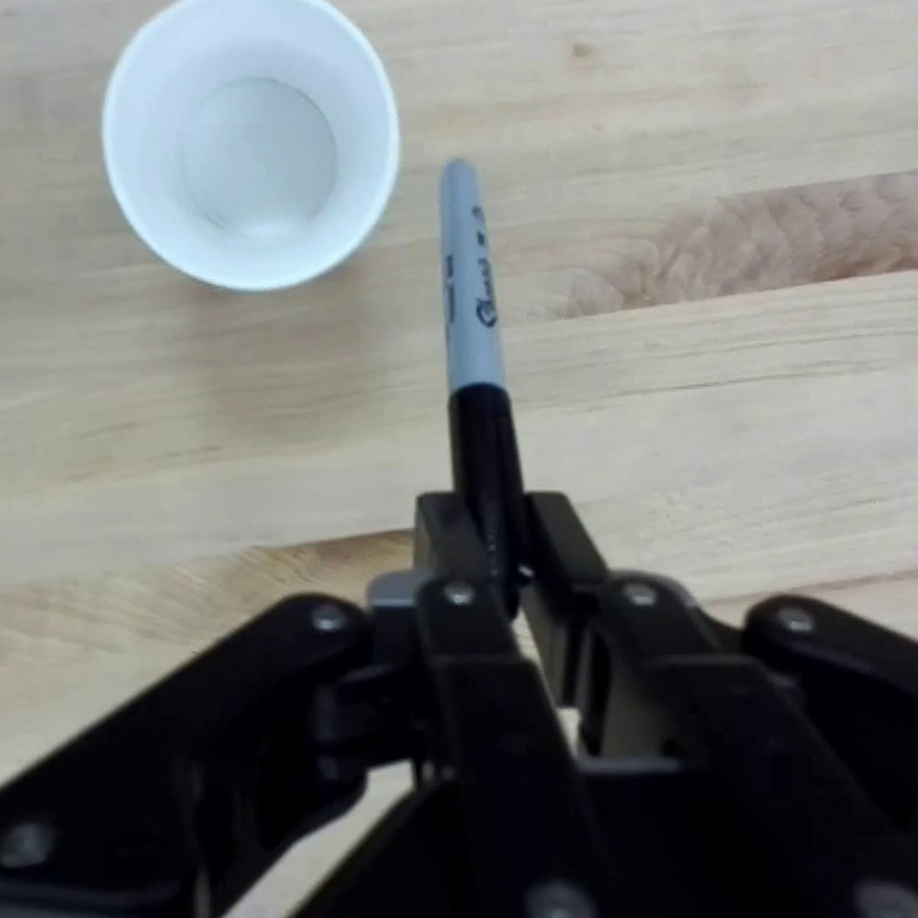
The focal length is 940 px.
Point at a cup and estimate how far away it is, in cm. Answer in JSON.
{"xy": [251, 142], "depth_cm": 37.2}
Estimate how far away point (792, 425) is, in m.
0.423
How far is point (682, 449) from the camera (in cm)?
42.3
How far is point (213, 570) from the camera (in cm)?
42.6
